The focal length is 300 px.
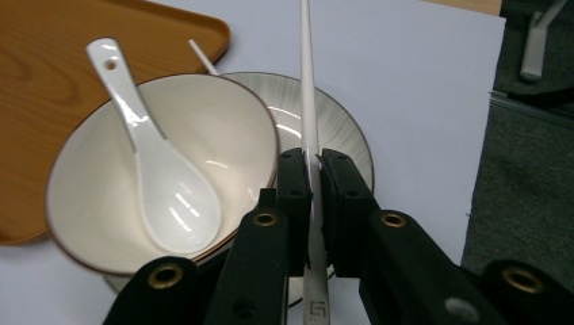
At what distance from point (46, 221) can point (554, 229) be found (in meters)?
1.105

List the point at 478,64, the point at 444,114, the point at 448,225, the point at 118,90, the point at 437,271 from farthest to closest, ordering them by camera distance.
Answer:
the point at 478,64 > the point at 444,114 > the point at 448,225 > the point at 118,90 > the point at 437,271

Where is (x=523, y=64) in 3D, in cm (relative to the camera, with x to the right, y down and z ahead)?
(89.6, -37.1, 110.5)

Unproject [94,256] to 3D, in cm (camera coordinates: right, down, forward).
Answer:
(-8.3, 4.1, 12.7)

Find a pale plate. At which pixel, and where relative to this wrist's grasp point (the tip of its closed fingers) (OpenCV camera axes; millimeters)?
(339, 127), offset (28, -30, 93)

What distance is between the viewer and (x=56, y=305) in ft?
0.583

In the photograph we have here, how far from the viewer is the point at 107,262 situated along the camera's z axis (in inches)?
5.07

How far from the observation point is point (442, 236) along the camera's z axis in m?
0.187

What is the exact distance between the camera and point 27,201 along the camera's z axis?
0.705 ft

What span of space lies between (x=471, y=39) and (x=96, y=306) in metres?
0.379

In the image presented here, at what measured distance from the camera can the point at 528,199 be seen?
86.2 centimetres

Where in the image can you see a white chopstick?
(306,75)

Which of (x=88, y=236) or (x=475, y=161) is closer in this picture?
(x=88, y=236)

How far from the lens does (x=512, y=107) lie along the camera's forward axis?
1044 mm

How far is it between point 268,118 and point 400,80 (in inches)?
6.56

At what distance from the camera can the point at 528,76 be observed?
42.50 inches

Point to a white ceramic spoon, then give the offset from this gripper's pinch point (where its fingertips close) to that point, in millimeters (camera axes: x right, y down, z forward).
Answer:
[159,176], offset (-83, 2, 58)

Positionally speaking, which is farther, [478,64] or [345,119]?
[478,64]

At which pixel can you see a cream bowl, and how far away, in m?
[203, 115], 0.187 m

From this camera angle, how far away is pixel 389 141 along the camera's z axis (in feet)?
0.751

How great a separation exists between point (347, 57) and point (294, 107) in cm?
9.7
